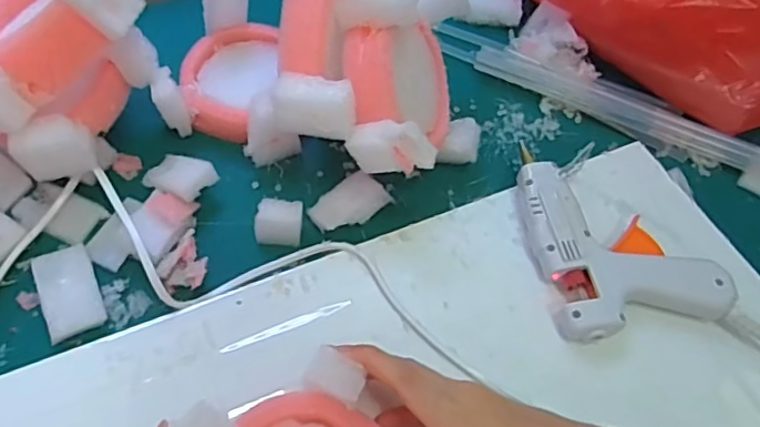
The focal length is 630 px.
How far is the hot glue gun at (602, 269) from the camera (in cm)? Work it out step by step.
Edges: (517, 176), (733, 309)
Actual size ≈ 17.0 cm
Apparent size = √((733 − 517)² + (309 − 176)²) = 254 px
Depth = focal length × actual size / apparent size = 630 × 17.0 / 254 = 42.2 cm
